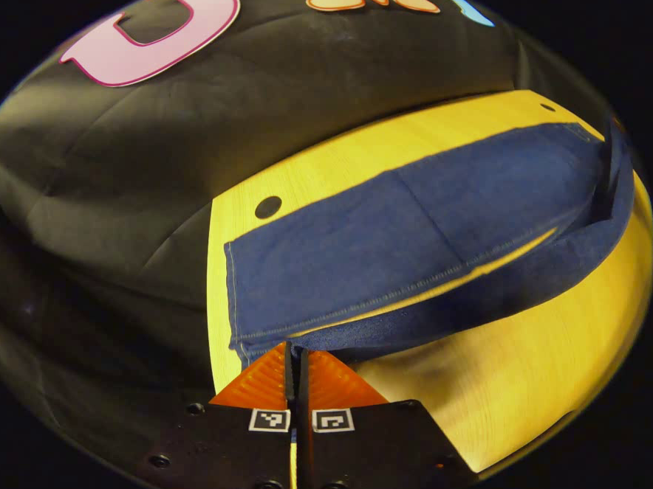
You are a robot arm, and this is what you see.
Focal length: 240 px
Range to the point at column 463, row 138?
About 25.3 cm from the camera.
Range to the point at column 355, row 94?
About 28.4 cm from the camera.
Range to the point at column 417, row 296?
About 17.2 cm from the camera.
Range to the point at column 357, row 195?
About 25.6 cm from the camera.
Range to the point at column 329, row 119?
About 31.8 cm from the camera.
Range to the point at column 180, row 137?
About 26.0 cm from the camera.
